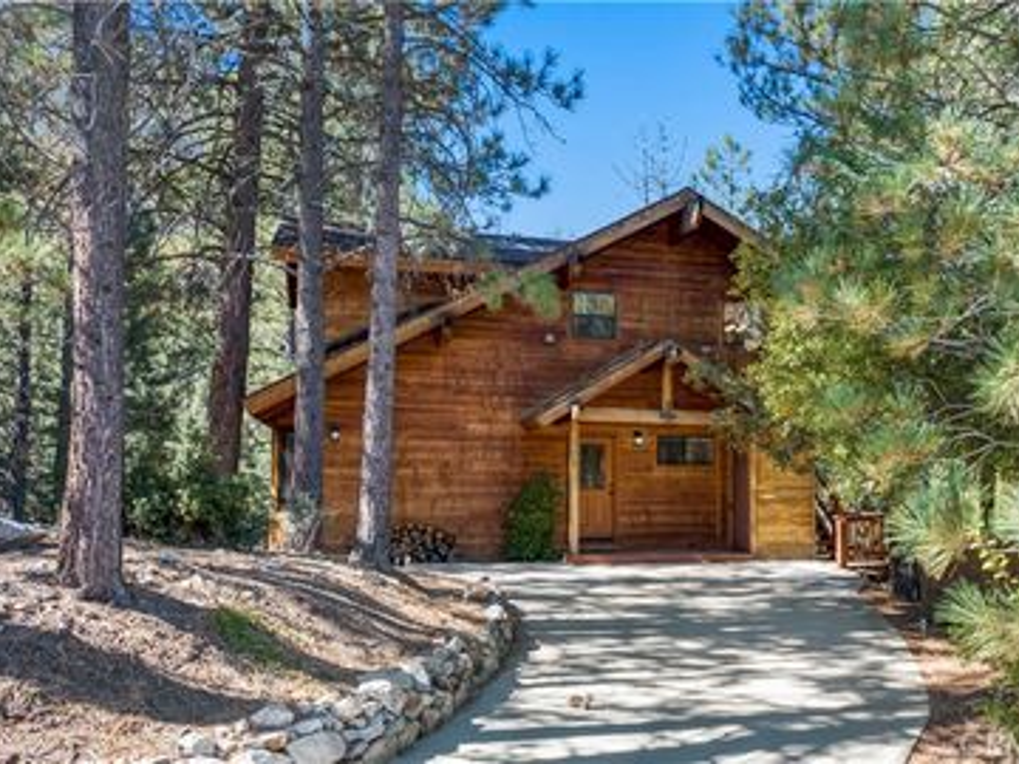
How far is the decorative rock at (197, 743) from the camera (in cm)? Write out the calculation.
Edges: (176, 743), (218, 743)
Physical size: about 19.3 cm
Size in the image = 218 - 176 = 42 px
Focal length: about 980 px
Depth = focal length * physical size / size in the image = 980 * 19.3 / 42 = 450.3 cm
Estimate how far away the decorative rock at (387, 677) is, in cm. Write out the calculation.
Edges: (360, 679), (413, 682)
Physical size: about 33.0 cm
Size in the image = sqrt((413 - 360)^2 + (682 - 679)^2) = 53 px
Depth = focal length * physical size / size in the image = 980 * 33.0 / 53 = 610.2 cm
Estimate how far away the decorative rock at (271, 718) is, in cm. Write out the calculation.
Edges: (247, 718), (295, 715)
Physical size: about 24.4 cm
Size in the image = sqrt((295 - 247)^2 + (718 - 715)^2) = 48 px
Depth = focal length * physical size / size in the image = 980 * 24.4 / 48 = 498.2 cm
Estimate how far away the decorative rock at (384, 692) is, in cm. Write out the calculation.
Edges: (362, 681), (405, 705)
Physical size: about 29.0 cm
Size in the image = sqrt((405 - 362)^2 + (705 - 681)^2) = 49 px
Depth = focal length * physical size / size in the image = 980 * 29.0 / 49 = 580.0 cm
